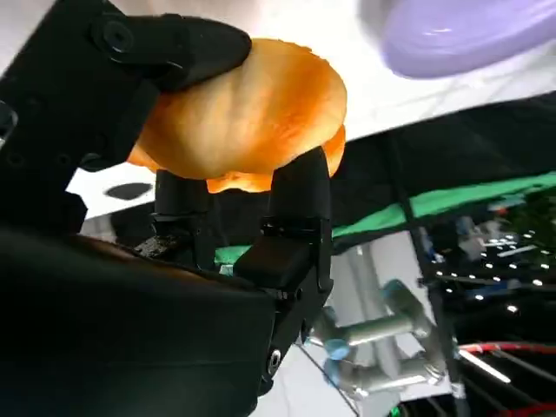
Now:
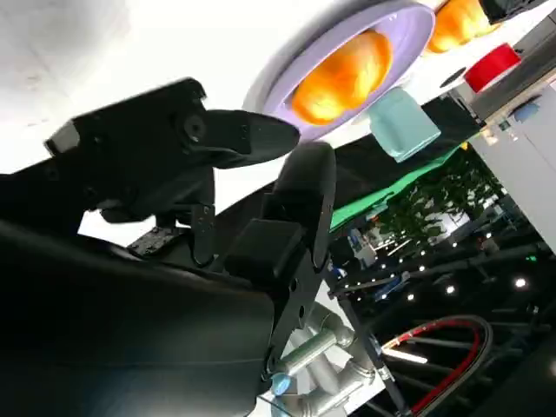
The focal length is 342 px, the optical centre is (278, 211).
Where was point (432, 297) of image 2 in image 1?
[537, 316]
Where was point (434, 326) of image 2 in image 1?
[531, 348]
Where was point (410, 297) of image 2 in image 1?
[511, 308]
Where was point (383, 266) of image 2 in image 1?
[489, 265]
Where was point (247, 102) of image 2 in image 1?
out of view
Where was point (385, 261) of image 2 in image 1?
[493, 260]
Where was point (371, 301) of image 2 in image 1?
[463, 298]
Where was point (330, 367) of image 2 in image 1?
[396, 352]
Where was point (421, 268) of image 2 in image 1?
[536, 282]
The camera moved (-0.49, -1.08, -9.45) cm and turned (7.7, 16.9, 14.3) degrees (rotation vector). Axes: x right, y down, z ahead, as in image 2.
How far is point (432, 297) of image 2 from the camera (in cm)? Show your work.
Same point in image 1: (537, 316)
Lens distortion: small
With the camera's turn undone = (537, 316) rotated by (-7.7, -16.9, -14.3) degrees = (430, 298)
Parallax in x = 430 - 432 = -2 px, too small to triangulate
Estimated depth: about 524.5 cm
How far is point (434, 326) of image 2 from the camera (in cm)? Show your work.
Same point in image 1: (531, 348)
Lens distortion: small
With the camera's turn undone = (531, 348) rotated by (-7.7, -16.9, -14.3) degrees = (435, 328)
Parallax in y = 328 - 326 = 2 px, too small to triangulate
Estimated depth: about 509.9 cm
